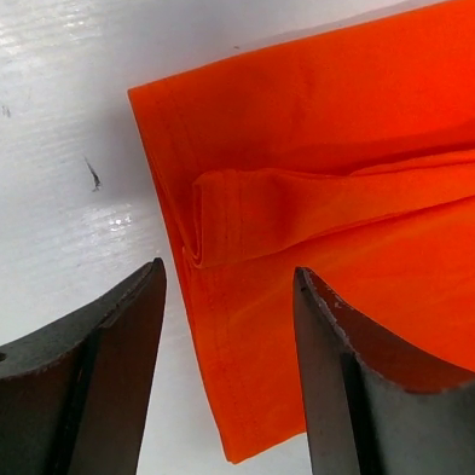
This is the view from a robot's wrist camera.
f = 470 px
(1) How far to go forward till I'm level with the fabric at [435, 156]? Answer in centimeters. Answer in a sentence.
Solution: In the gripper's forward direction, the gap from the tips to the fabric at [435, 156] measures 7.7 cm.
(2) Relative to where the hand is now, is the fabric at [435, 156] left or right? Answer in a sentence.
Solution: Relative to my fingers, the fabric at [435, 156] is on my right.
